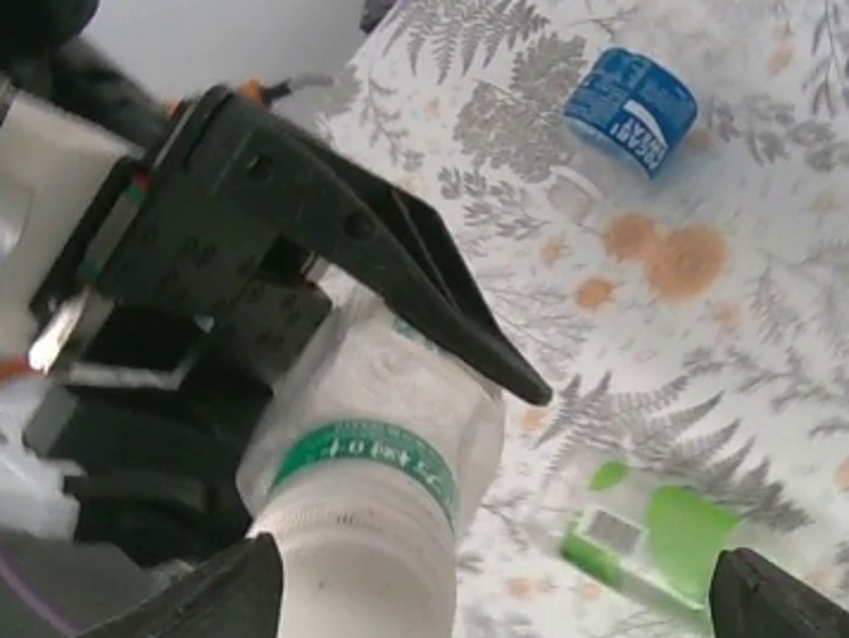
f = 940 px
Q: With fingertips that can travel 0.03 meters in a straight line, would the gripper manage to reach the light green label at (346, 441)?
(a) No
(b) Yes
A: (a)
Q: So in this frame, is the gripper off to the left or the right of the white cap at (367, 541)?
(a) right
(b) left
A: (a)
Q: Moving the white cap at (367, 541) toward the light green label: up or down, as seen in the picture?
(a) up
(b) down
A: (a)
